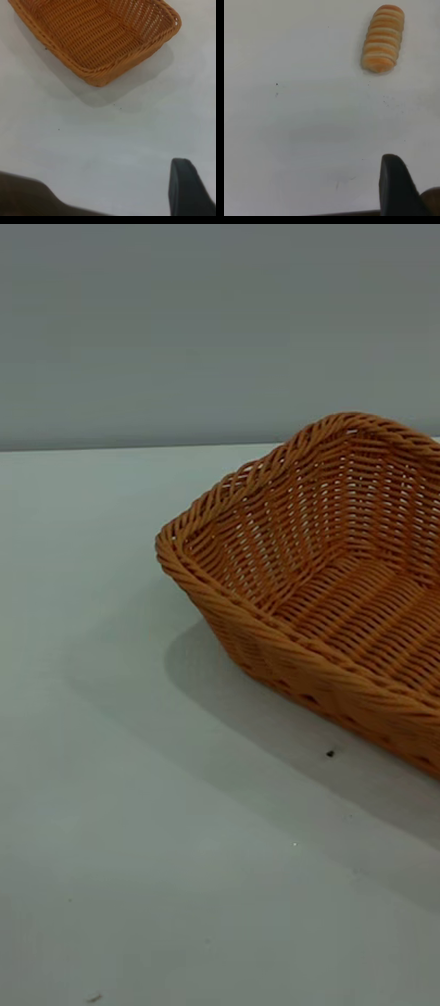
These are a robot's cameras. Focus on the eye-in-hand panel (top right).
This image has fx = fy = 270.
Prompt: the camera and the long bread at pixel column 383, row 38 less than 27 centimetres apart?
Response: no

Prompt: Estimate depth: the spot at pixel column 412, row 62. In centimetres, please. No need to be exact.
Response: It's roughly 52 centimetres from the lens.

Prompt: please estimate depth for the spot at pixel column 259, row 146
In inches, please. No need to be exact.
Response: Maybe 18 inches.

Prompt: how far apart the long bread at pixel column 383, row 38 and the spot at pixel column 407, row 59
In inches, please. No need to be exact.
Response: They're about 3 inches apart.

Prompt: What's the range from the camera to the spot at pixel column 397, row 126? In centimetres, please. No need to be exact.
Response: Estimated at 46 centimetres.

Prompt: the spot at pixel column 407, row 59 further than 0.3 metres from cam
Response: yes

